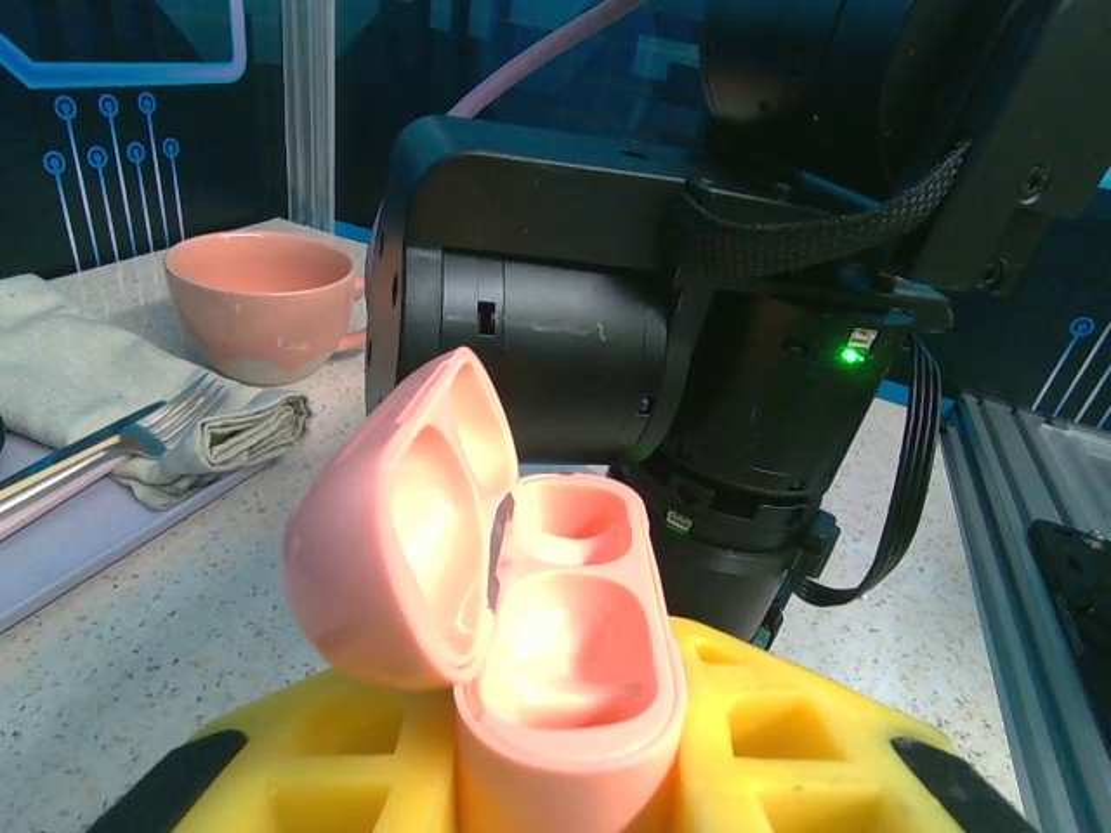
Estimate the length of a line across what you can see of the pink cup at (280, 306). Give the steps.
Real size ≈ 10.4 cm
Edges: (180, 313), (353, 302)
Size in the image = √((353 − 180)² + (313 − 302)²) = 173 px
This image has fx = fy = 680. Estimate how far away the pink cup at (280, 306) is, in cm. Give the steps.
Depth = focal length × real size ÷ size in the image = 680 × 10.4 ÷ 173 = 40.9 cm
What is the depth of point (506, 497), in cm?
9.1
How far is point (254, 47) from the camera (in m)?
0.666
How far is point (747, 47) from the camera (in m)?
0.143
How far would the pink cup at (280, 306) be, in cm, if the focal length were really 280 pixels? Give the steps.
Depth = focal length × real size ÷ size in the image = 280 × 10.4 ÷ 173 = 16.8 cm
